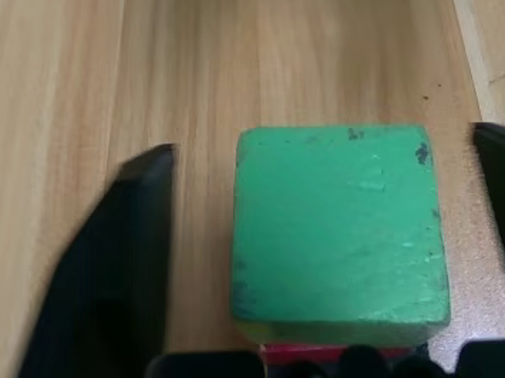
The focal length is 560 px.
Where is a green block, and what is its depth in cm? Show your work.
Location: (339, 225)
Opposite edges: (232, 248), (441, 234)
Apparent size = sqrt((441 - 232)**2 + (248 - 234)**2) = 209 px
Physical size ~ 4.3 cm
Distance from the camera = focal length * physical size / apparent size = 560 * 4.3 / 209 = 11.5 cm
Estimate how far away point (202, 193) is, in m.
0.197
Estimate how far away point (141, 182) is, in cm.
10.0
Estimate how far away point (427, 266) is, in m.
0.111
